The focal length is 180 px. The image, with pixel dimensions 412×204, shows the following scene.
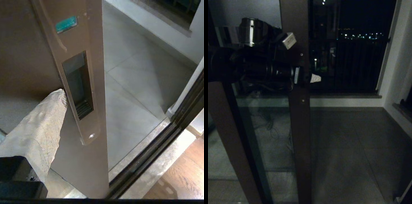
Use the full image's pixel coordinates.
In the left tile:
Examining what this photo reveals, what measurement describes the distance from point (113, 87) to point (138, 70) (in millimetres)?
275

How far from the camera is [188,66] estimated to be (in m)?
1.578

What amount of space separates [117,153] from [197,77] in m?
0.699

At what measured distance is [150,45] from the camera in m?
1.662

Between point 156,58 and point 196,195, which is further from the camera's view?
point 156,58

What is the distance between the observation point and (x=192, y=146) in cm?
119.8

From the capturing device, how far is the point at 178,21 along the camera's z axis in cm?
145.7

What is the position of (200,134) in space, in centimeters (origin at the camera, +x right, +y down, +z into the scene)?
(67.6, 22.5, 119.1)

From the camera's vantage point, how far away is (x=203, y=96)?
2.854ft

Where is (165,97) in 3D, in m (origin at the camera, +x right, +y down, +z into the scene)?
(0.507, -0.033, 1.431)

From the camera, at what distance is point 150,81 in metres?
1.474

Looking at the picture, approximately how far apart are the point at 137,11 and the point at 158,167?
4.453 ft

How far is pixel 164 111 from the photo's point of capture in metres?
1.366

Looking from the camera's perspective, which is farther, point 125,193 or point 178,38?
point 178,38

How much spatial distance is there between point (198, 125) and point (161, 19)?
0.950 metres

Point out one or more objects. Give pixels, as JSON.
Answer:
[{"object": "slim dark recessed handle", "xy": [77, 84]}, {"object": "small green sticker", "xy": [66, 23]}, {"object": "glass balcony door", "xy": [11, 51]}]

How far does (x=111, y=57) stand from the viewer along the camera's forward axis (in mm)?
1571
